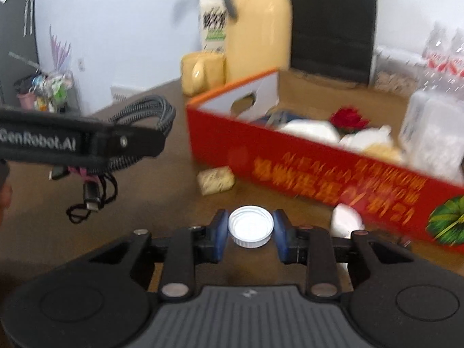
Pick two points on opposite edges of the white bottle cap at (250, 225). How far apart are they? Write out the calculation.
Actual size: about 2.3 cm
Opposite edges: (250, 205), (250, 248)
Apparent size = 248 - 205 = 43 px
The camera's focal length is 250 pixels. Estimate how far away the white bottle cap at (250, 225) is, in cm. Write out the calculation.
Distance = focal length * actual size / apparent size = 250 * 2.3 / 43 = 13.4 cm
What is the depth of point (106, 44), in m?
1.080
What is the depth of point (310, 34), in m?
0.526
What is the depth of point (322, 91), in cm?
39.8
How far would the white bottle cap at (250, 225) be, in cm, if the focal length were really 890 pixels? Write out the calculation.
Distance = focal length * actual size / apparent size = 890 * 2.3 / 43 = 47.6 cm
